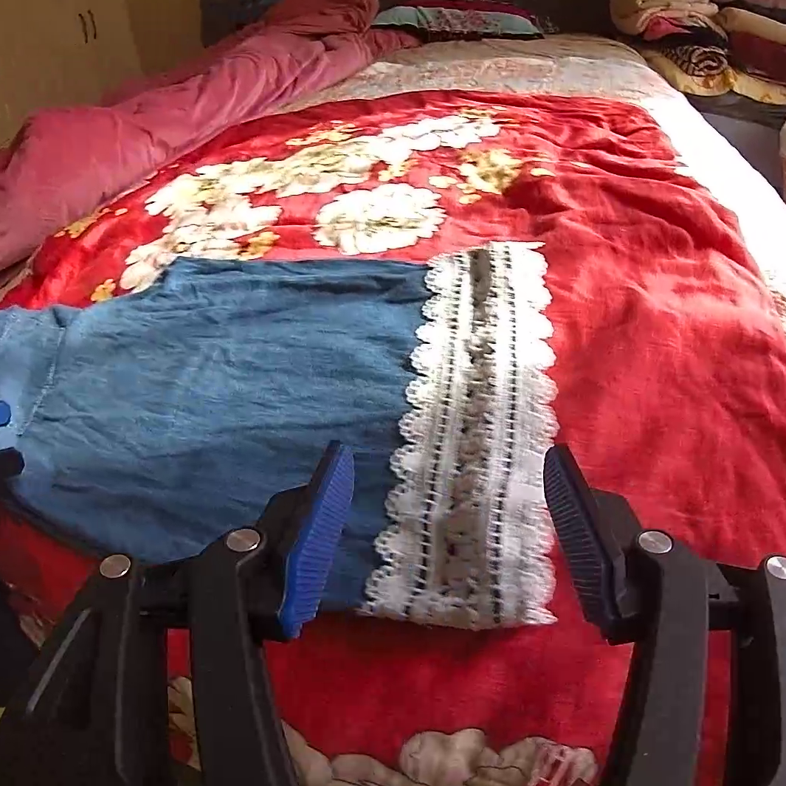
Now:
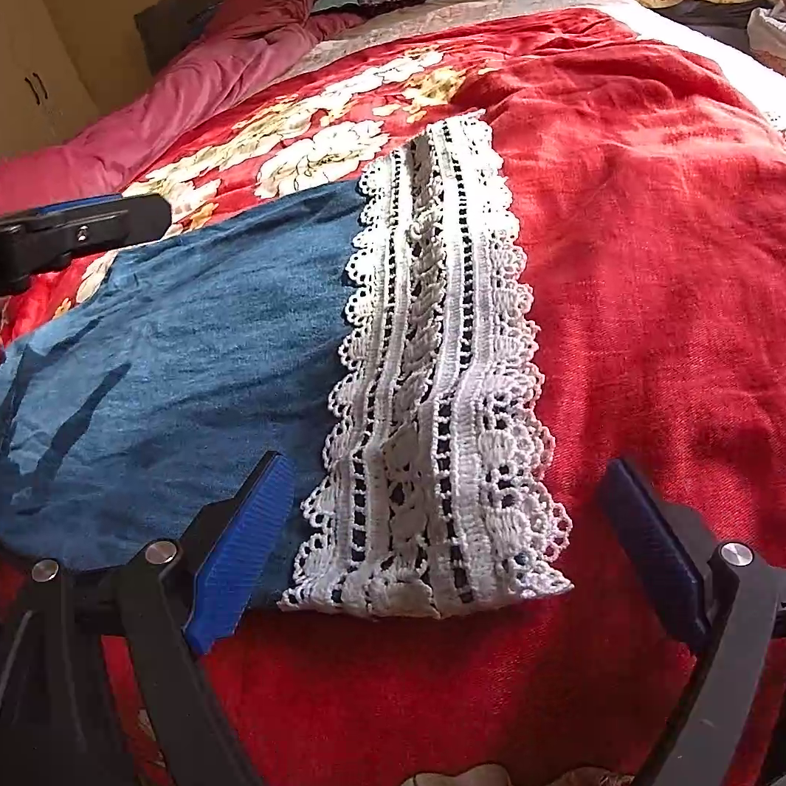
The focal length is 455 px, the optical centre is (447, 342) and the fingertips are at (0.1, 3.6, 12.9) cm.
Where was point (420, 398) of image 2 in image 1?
[477, 489]
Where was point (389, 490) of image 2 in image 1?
[445, 545]
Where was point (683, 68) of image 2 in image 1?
[707, 222]
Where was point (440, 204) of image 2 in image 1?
[495, 326]
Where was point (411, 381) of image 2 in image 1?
[467, 472]
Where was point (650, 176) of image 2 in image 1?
[654, 331]
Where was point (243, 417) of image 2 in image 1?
[308, 448]
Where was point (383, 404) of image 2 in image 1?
[443, 482]
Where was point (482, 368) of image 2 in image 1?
[519, 475]
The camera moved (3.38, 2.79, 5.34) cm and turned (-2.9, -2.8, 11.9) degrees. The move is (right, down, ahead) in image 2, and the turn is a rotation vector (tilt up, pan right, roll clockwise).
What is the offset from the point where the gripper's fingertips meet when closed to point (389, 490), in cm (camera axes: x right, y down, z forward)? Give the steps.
Match in image 1: (445, 545)
Lens distortion: small
With the camera's turn undone = (445, 545) rotated by (2.9, 2.8, -11.9) degrees = (506, 513)
Shift in x = 506 - 389 = 117 px
Pixels from centre = 506 - 447 = 59 px
Depth = (focal length * move right - pixels from centre * move ahead) / shift = (455 * 3.38 - 59 * 5.34) / 117 = (1537.9 - 315.06) / 117 = 1222.84 / 117 = 10.5 cm
Right of the camera = (x - centre x) * depth / focal length = (389 - 447) * 10.5 / 455 = -1.3 cm
Down from the camera = (y - centre y) * depth / focal length = (490 - 342) * 10.5 / 455 = 3.4 cm
Offset = (right, down, depth) - fingertips = (-1.3, 3.4, 10.5) - (0.1, 3.6, 12.9) = (-1.4, -0.2, -2.4) cm
Would the fingertips close on that exact spot? yes
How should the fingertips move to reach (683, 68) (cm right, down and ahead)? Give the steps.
Match in image 1: (707, 222)
Lens distortion: too large to triangulate
Depth: about 21.0 cm
Right of the camera: about 14.2 cm
Down from the camera: about -16.5 cm
Offset = (right, down, depth) - fingertips = (14.2, -16.5, 21.0) - (0.1, 3.6, 12.9) = (14.1, -20.1, 8.1) cm
Would the fingertips close on that exact spot? no
